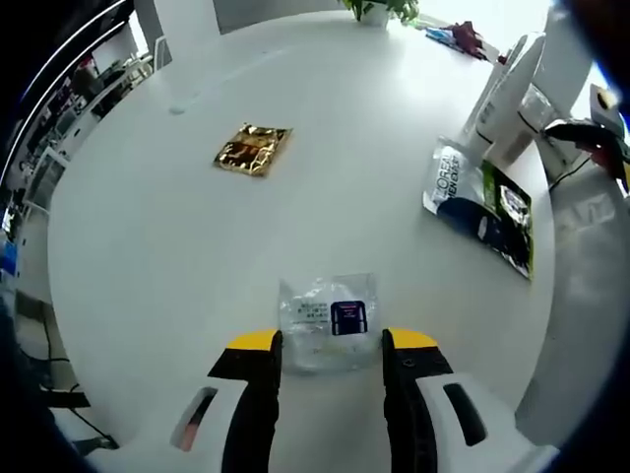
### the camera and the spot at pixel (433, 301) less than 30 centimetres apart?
Yep.

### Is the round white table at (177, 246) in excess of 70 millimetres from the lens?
Yep.

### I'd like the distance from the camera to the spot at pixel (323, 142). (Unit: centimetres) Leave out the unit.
18.6

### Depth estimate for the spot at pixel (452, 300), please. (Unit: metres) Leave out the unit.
0.128

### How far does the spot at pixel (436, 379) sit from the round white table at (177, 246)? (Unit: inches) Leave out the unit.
7.7

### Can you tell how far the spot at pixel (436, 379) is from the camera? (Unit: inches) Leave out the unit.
2.2

